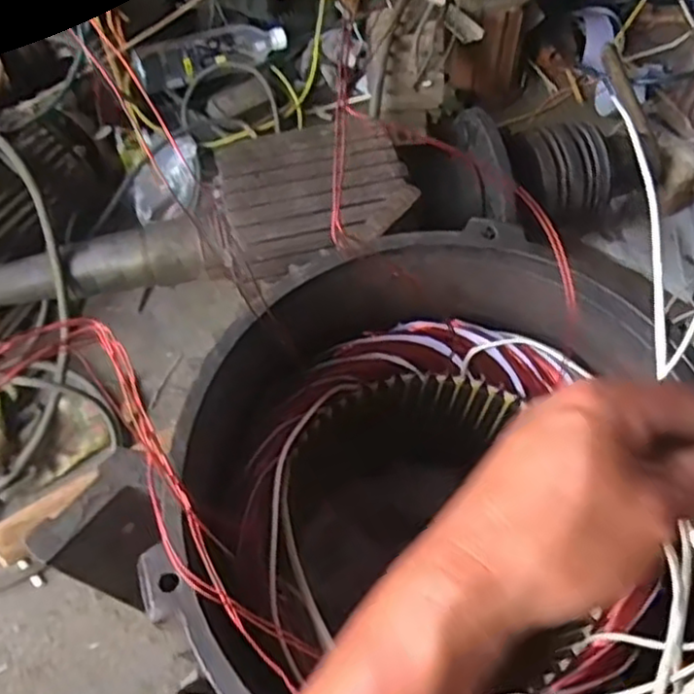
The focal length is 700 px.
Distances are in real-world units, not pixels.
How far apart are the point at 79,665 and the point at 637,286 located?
88.6cm

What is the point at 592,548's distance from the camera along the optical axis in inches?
9.07

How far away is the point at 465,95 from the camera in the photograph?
1185 mm

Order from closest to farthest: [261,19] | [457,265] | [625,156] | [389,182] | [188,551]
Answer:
[188,551] < [457,265] < [389,182] < [625,156] < [261,19]

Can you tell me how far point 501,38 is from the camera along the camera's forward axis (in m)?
1.099

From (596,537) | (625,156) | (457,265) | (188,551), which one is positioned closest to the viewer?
(596,537)

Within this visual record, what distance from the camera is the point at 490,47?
1109mm

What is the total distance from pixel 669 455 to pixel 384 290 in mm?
297

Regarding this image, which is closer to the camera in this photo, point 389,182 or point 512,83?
point 389,182

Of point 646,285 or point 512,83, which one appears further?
point 512,83

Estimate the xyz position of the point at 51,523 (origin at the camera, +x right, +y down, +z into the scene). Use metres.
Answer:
(-0.194, 0.115, 0.459)

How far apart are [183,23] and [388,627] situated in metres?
1.187

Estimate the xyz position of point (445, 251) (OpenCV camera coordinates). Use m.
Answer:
(0.070, -0.068, 0.499)

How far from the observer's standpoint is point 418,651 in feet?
0.709

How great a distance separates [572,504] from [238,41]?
104.5 centimetres

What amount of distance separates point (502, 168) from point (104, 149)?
0.592 metres

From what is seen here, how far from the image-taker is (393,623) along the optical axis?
0.221 meters

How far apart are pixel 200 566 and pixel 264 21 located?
1.043m

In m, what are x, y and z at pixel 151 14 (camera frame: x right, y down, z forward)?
(-0.316, -0.536, 1.130)

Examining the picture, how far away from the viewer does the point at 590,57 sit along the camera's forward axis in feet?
3.939

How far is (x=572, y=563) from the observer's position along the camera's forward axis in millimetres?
229

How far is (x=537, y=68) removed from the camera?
123.4 centimetres

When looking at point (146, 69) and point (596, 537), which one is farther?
point (146, 69)
